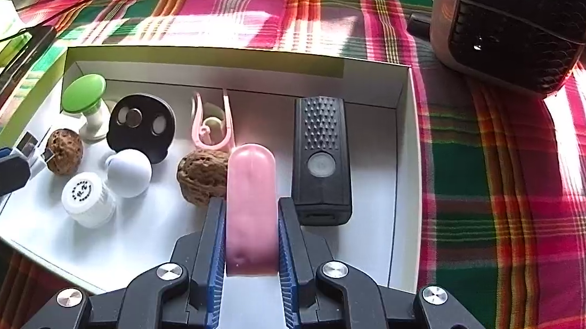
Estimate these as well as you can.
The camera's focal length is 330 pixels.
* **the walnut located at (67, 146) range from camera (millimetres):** 175
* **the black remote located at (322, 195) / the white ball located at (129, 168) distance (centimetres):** 9.6
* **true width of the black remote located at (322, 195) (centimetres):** 2.6
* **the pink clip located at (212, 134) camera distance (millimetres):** 177
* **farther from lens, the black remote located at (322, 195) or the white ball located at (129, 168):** white ball
